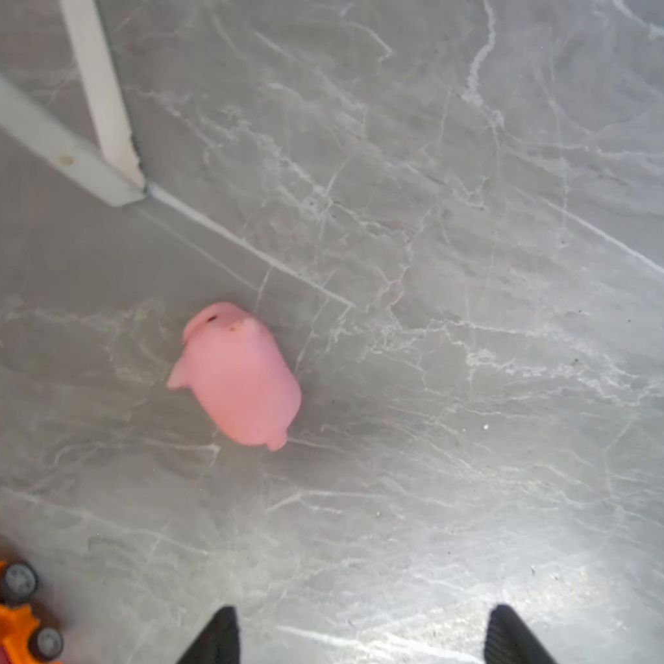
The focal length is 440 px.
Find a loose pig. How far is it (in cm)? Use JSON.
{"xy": [240, 374], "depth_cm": 13.4}
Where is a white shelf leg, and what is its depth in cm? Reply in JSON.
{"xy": [104, 95], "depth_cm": 15.4}
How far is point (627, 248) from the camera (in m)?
0.161
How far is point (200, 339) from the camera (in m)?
0.134
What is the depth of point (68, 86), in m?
0.157
